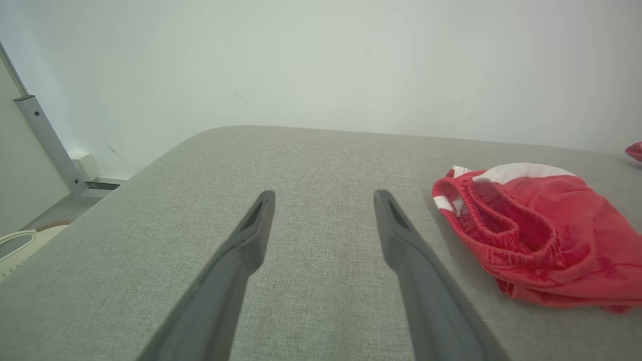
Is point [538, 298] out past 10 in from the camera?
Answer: No
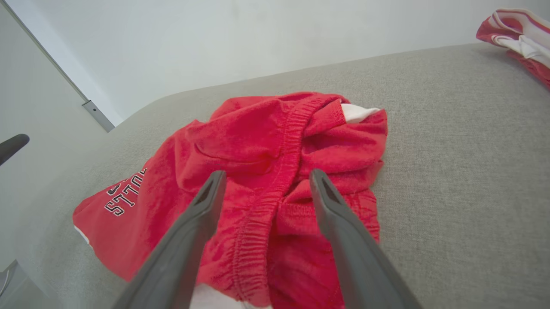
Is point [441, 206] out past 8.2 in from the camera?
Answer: No
